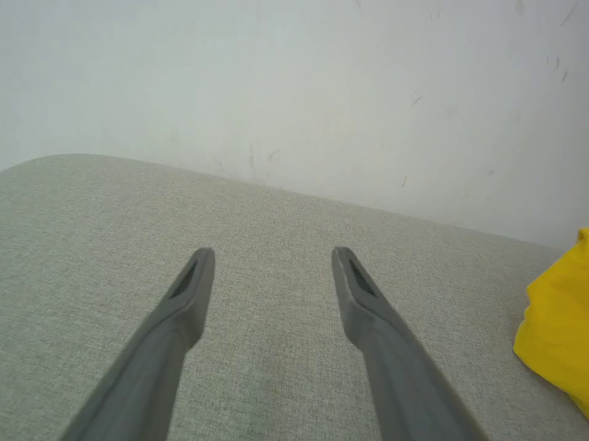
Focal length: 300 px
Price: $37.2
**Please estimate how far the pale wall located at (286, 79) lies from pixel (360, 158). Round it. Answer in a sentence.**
Taking depth into account, the pale wall located at (286, 79) and pixel (360, 158) are 17cm apart.

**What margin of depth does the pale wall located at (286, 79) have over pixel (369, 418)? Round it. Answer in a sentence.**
Depth-wise, the pale wall located at (286, 79) exceeds pixel (369, 418) by 28cm.

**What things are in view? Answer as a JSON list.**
["gripper fingers", "yellow fabric-like item", "grey textured surface", "white wall"]

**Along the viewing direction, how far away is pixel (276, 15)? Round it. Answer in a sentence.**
The photo places pixel (276, 15) at a depth of 39cm.

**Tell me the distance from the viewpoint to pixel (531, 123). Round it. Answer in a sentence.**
Seen from the camera, pixel (531, 123) lies at a depth of 43cm.

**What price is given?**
$37.2

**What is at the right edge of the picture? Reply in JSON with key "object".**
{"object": "yellow fabric-like item"}

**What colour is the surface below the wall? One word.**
Grey

